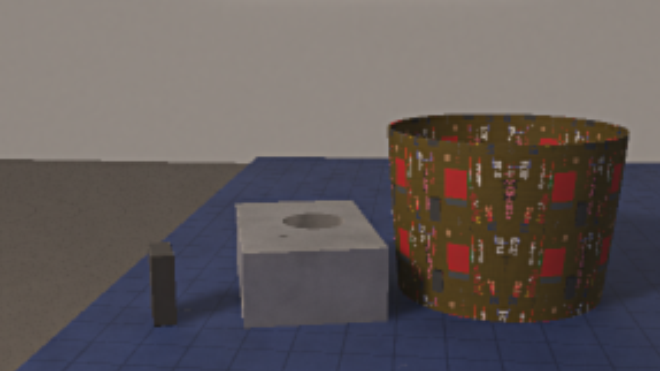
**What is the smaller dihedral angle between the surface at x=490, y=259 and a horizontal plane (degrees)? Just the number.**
85

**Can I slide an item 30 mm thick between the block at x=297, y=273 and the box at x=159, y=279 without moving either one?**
Yep.

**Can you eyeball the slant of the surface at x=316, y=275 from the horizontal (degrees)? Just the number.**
90

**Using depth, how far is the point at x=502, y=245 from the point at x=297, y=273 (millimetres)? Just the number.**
138

